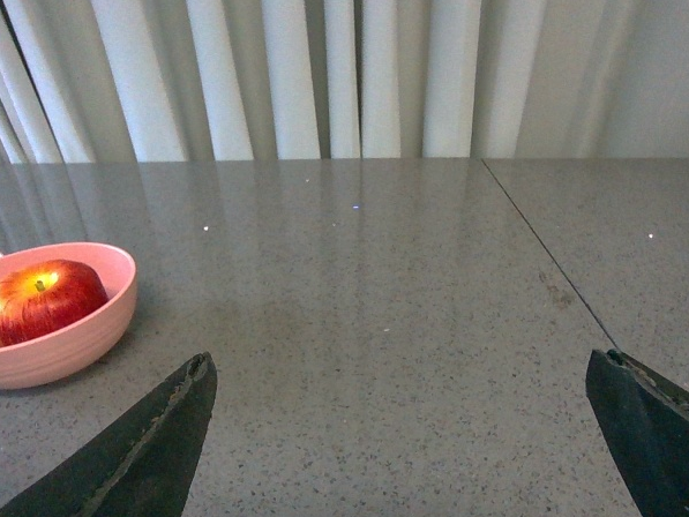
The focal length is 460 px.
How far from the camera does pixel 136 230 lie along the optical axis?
52.2 cm

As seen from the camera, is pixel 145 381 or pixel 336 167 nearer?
pixel 145 381

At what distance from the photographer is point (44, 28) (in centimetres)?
64.4

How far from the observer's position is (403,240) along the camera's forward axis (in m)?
0.484

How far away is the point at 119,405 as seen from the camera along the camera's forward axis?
29.8 centimetres

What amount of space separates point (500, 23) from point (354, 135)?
0.834ft

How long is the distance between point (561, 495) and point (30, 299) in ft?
1.093

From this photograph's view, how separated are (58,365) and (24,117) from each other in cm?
58.5

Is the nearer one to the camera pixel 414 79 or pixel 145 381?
pixel 145 381

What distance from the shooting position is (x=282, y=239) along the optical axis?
1.619 ft

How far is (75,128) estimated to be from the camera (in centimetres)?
70.9

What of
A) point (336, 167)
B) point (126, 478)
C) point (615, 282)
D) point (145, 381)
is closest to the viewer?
point (126, 478)

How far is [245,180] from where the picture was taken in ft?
2.109

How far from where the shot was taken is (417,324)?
1.182ft

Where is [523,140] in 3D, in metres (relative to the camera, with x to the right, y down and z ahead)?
(0.283, -0.187, 0.721)

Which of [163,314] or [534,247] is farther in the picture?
[534,247]

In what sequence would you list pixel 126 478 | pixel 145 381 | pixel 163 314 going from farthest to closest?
pixel 163 314 → pixel 145 381 → pixel 126 478

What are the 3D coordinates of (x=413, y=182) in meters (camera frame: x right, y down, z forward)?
(0.094, -0.103, 0.625)

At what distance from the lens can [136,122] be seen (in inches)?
27.56

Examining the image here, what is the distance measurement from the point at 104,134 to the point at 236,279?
47.4 cm

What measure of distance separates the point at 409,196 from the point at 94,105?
1.682 feet

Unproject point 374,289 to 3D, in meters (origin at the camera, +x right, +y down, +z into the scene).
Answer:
(0.026, 0.027, 0.405)

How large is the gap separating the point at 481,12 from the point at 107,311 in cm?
61.3
